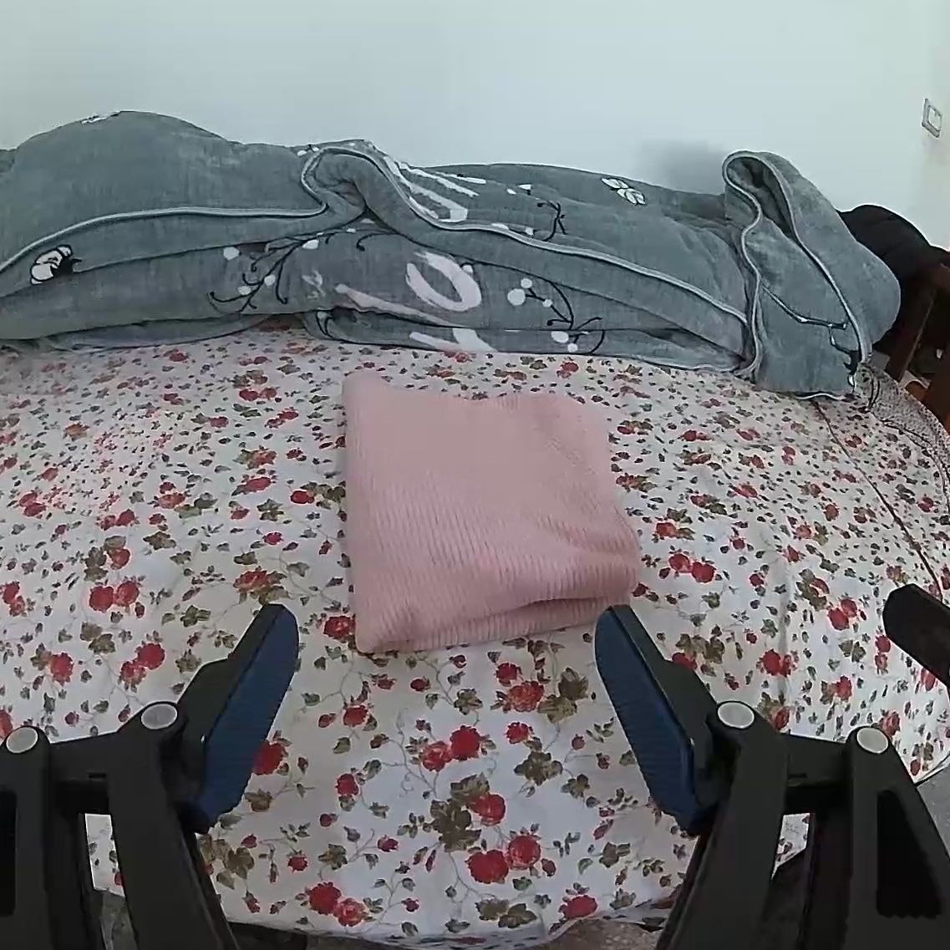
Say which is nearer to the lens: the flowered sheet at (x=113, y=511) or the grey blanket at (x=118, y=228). The flowered sheet.
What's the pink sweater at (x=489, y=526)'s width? 17.6 cm.
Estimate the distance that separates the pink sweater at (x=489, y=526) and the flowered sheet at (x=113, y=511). 30.4 cm.
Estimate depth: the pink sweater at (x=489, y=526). 30.7 cm.
